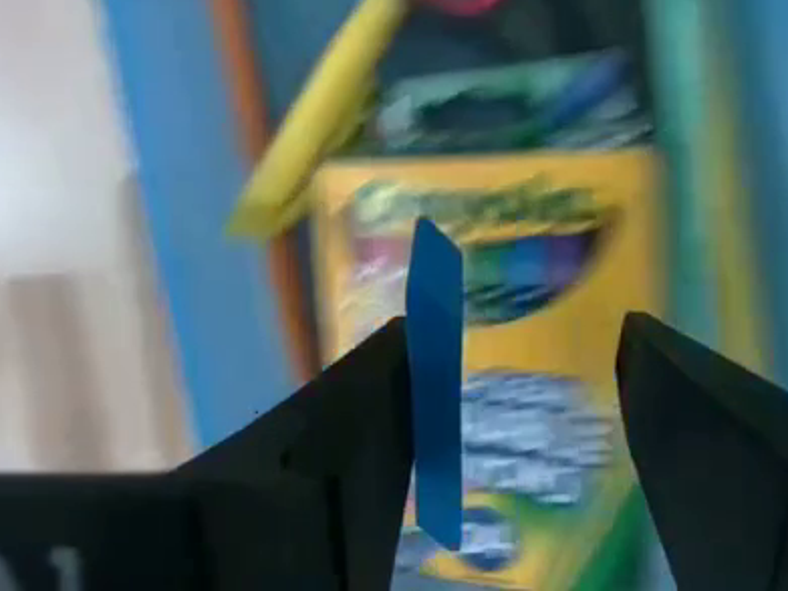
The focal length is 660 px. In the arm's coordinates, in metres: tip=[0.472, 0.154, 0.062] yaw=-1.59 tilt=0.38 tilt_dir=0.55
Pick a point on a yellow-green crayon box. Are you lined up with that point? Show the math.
Yellow-green crayon box: at (502, 319)
Spot straight below the gripper: (534, 317)
Gap right in the image ≈ -0.006 m
Gap up in the image ≈ 0.000 m
Image right, in the arm's axes = (cos(yaw), sin(yaw)) = (cos(-1.59), sin(-1.59)) = (-0.019, -1.000)
Image up, in the arm's axes = (-sin(yaw), cos(yaw)) = (1.000, -0.019)
Move = gap right * image right + gap up * image up = -0.006 * (-0.019, -1.000) + 0.000 * (1.000, -0.019) = (0.000, 0.006) m
Goal = tip + move = (0.472, 0.154) + (0.000, 0.006) = (0.472, 0.160) m
Length of the move = sqrt(0.000^2 + 0.006^2) = 0.006 m
Lined up (within 0.02 m)? 0.006 < 0.02, so yes
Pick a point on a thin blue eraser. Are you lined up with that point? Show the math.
Thin blue eraser: at (436, 372)
Spot straight below the gripper: (534, 317)
Gap right in the image ≈ -0.010 m
Gap up in the image ≈ 0.000 m
Image right, in the arm's axes = (cos(yaw), sin(yaw)) = (cos(-1.59), sin(-1.59)) = (-0.019, -1.000)
Image up, in the arm's axes = (-sin(yaw), cos(yaw)) = (1.000, -0.019)
Move = gap right * image right + gap up * image up = -0.010 * (-0.019, -1.000) + 0.000 * (1.000, -0.019) = (0.000, 0.010) m
Goal = tip + move = (0.472, 0.154) + (0.000, 0.010) = (0.472, 0.164) m
Length of the move = sqrt(0.000^2 + 0.010^2) = 0.010 m
Lined up (within 0.02 m)? 0.010 < 0.02, so yes
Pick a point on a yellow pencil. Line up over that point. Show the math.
Yellow pencil: at (327, 89)
Spot straight below the gripper: (534, 317)
Gap right in the image ≈ -0.053 m
Gap up in the image ≈ 0.051 m
Image right, in the arm's axes = (cos(yaw), sin(yaw)) = (cos(-1.59), sin(-1.59)) = (-0.019, -1.000)
Image up, in the arm's axes = (-sin(yaw), cos(yaw)) = (1.000, -0.019)
Move = gap right * image right + gap up * image up = -0.053 * (-0.019, -1.000) + 0.051 * (1.000, -0.019) = (0.052, 0.052) m
Goal = tip + move = (0.472, 0.154) + (0.052, 0.052) = (0.524, 0.206) m
Length of the move = sqrt(0.052^2 + 0.052^2) = 0.074 m
Lined up before moving (within 0.02 m)? 0.074 >= 0.02, so no
